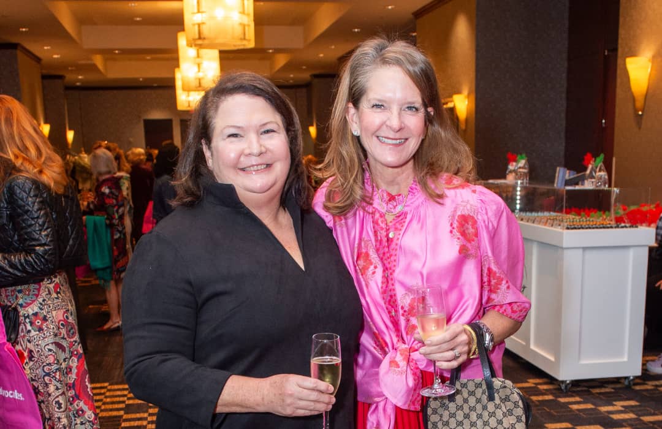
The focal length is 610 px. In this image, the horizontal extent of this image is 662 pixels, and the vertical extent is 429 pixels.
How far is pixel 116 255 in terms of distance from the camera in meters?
5.60

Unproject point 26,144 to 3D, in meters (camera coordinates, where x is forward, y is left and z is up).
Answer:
(2.67, 1.33, 0.30)

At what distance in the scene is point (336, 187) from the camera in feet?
5.89

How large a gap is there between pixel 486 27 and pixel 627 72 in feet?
6.93

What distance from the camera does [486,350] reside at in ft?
5.29

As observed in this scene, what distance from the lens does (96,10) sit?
34.8 feet

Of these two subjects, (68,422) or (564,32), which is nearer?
(68,422)

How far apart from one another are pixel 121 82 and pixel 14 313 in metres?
17.8

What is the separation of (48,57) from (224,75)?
13.6m

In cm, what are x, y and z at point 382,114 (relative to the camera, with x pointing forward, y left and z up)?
(167, -14, 27)

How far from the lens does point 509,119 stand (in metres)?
8.23

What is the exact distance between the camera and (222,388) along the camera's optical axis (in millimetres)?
1267

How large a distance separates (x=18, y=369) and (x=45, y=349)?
1.08 metres

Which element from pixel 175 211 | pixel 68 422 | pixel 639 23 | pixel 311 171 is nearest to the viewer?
pixel 175 211

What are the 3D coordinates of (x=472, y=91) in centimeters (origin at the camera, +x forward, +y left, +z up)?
(807, -187, 162)

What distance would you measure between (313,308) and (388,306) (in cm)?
32

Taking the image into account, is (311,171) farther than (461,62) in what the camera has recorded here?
No

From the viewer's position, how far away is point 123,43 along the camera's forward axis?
12.4 meters

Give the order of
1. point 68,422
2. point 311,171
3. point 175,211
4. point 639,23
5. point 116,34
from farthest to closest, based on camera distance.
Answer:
1. point 116,34
2. point 639,23
3. point 68,422
4. point 311,171
5. point 175,211

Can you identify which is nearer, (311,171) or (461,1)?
(311,171)

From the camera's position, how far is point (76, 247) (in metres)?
2.81

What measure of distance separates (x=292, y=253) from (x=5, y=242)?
5.51 feet

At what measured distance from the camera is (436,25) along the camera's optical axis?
9.11m
